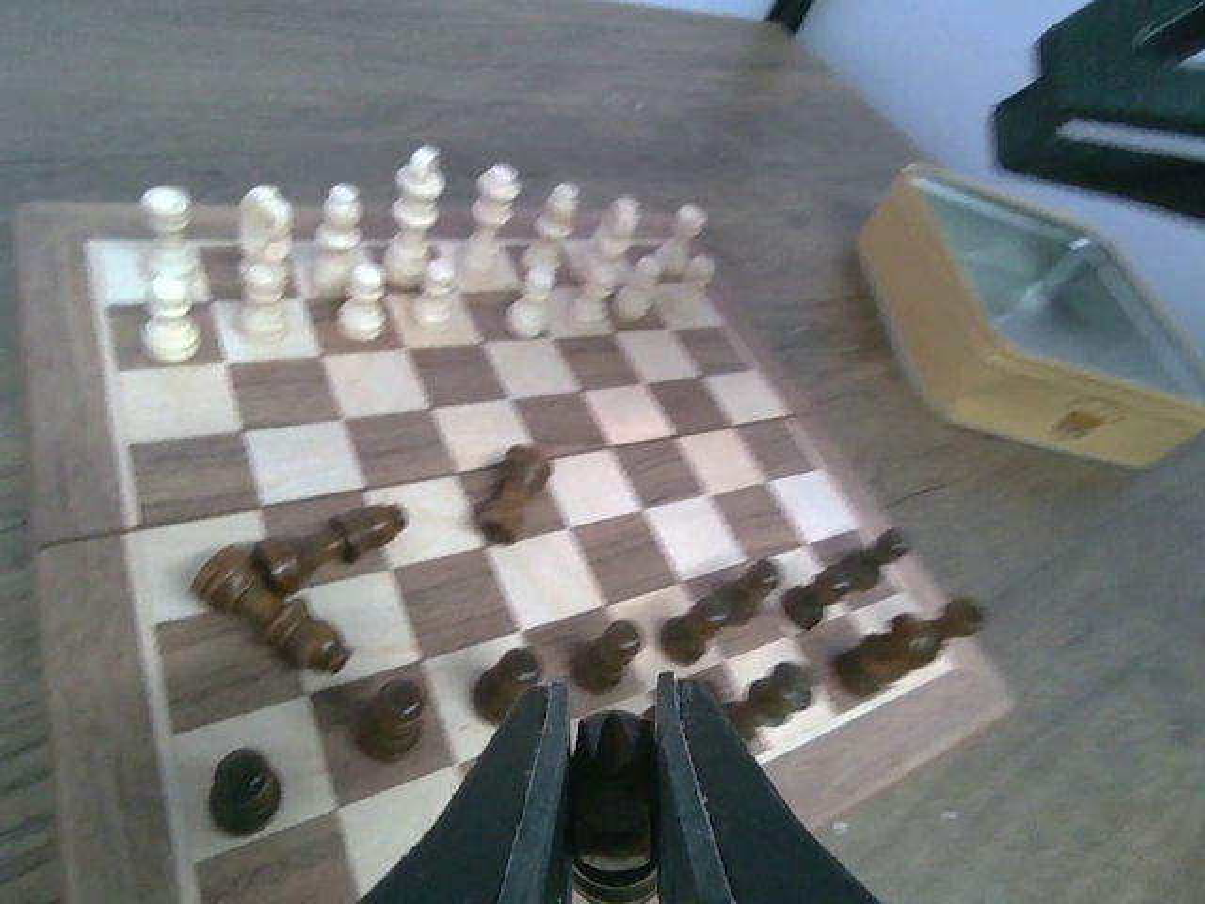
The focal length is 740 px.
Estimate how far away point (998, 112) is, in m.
0.158
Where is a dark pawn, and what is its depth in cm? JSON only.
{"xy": [245, 791], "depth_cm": 15.1}
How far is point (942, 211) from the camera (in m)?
0.514
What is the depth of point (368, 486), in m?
0.233
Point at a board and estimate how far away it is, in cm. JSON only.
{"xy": [697, 469], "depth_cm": 28.8}
